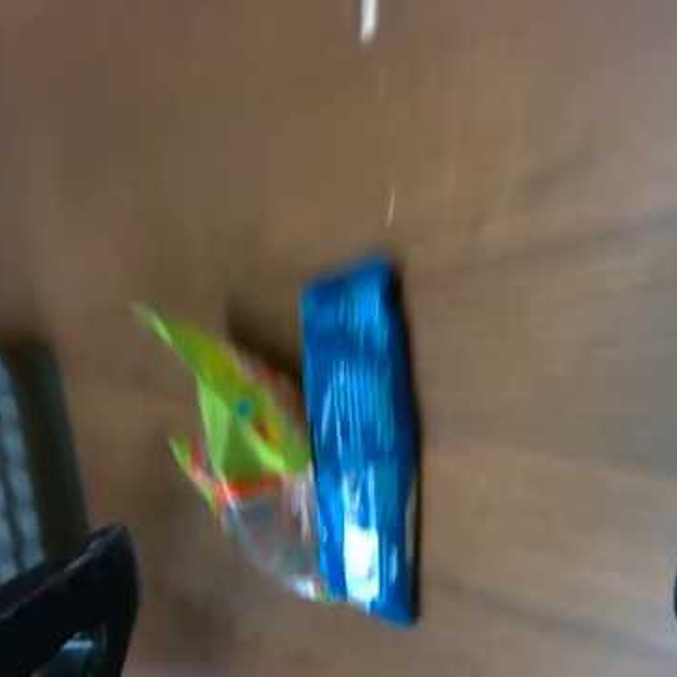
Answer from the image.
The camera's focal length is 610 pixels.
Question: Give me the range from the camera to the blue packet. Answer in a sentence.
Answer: Relative to the camera, the blue packet sits at a depth of 28.8cm.

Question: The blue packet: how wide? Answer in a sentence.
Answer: The blue packet measures 4.8cm across.

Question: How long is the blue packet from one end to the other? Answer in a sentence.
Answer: From one end to the other, the blue packet is roughly 17.6cm.

